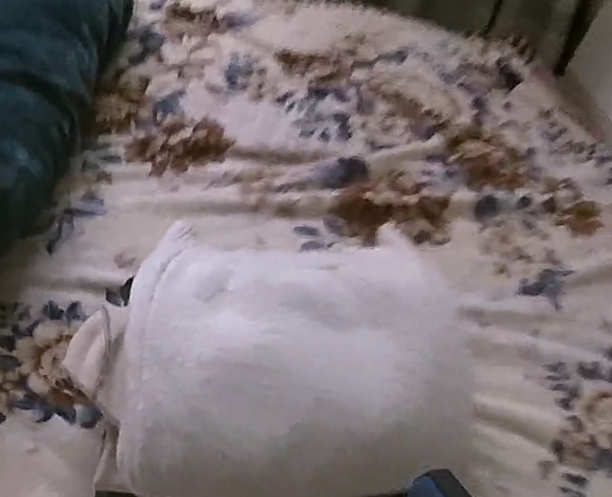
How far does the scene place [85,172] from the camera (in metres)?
0.635

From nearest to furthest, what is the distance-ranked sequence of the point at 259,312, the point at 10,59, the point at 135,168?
the point at 259,312 < the point at 10,59 < the point at 135,168

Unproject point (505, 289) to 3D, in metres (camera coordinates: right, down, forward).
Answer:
(0.239, 0.042, 0.639)

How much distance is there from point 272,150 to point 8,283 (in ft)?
1.180

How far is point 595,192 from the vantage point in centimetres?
81.1

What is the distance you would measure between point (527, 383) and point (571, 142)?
0.510 m

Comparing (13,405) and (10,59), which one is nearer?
(13,405)

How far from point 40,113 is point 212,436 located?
0.398 m

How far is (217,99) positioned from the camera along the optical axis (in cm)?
76.3

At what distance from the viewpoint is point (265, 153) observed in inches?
27.66

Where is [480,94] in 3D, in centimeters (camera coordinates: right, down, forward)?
(31.0, -26.4, 91.9)

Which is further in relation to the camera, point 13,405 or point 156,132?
point 156,132

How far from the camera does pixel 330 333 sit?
1.384ft

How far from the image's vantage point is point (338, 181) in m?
0.694

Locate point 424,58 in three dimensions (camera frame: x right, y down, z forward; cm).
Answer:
(22.4, -33.7, 96.0)

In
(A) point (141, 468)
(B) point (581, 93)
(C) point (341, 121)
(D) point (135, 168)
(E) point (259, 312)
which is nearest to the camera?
(A) point (141, 468)

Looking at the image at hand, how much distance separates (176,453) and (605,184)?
2.604 ft

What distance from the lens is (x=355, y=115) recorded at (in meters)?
0.794

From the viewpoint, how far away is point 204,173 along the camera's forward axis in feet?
2.178

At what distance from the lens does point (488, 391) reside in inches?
21.54

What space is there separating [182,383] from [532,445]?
14.21 inches

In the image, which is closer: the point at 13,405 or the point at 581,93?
the point at 13,405

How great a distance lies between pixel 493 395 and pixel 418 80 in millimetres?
553
